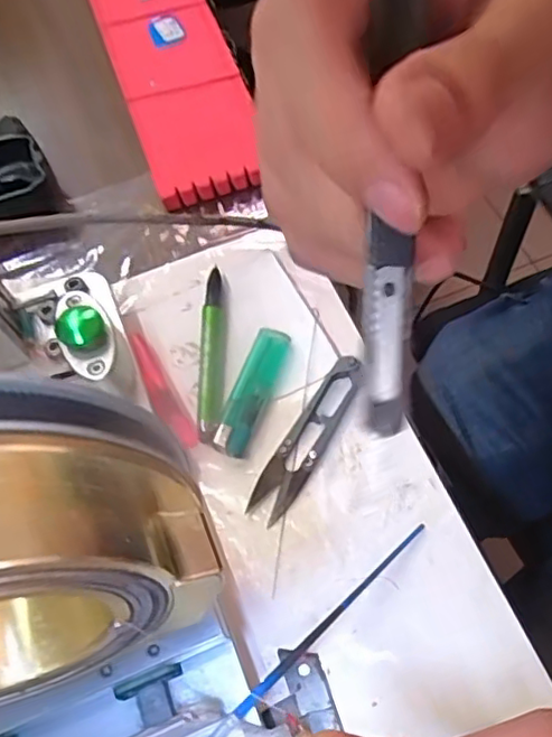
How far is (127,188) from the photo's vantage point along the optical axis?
483 millimetres

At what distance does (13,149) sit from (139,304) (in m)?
0.144

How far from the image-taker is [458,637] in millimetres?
279

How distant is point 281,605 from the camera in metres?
0.305

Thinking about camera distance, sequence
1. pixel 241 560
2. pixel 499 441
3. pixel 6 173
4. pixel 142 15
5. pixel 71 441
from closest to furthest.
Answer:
pixel 71 441 < pixel 241 560 < pixel 499 441 < pixel 6 173 < pixel 142 15

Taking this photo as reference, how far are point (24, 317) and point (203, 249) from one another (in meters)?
0.115

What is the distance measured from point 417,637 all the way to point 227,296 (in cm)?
22.9

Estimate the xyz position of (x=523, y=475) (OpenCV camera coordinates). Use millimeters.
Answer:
(187, 81, 461)

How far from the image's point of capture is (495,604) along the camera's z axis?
11.12 inches

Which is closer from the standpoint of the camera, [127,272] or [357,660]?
[357,660]

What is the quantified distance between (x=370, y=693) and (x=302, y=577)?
0.065m

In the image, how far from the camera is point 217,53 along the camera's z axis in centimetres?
52.5

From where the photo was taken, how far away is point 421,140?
12.6 cm

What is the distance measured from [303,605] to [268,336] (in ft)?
0.517

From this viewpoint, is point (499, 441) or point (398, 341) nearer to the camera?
point (398, 341)

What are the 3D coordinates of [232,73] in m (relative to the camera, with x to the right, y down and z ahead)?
(-0.024, -0.198, 0.513)

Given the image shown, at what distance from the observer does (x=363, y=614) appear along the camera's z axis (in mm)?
294

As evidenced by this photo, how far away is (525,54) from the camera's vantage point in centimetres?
14.7

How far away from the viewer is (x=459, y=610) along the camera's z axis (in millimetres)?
286

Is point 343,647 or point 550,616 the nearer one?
point 343,647

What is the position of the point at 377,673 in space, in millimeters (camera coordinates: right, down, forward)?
(46, 142, 278)

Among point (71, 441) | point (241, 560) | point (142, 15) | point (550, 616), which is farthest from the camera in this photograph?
point (142, 15)

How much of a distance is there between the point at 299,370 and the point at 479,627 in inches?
6.95
